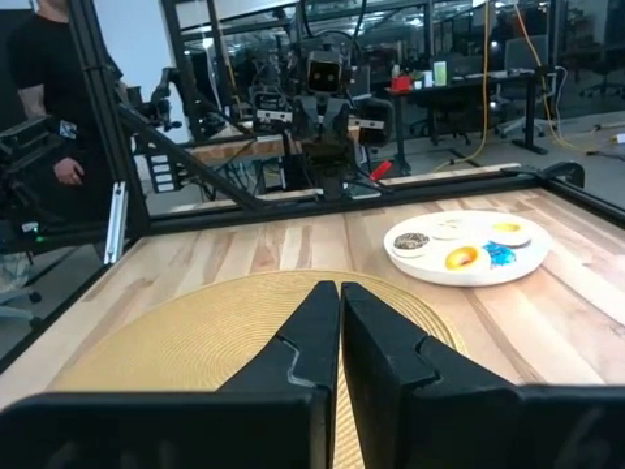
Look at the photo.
Does the surface at (309, 355) lie farther from the camera than the surface at (130, 209)? Reply YES or NO.
Answer: NO
Looking at this photo, what's the depth of the surface at (373, 185)? Round it.
Answer: 0.77 m
depth from camera for the surface at (145, 143)
Round it.
Answer: 0.77 m
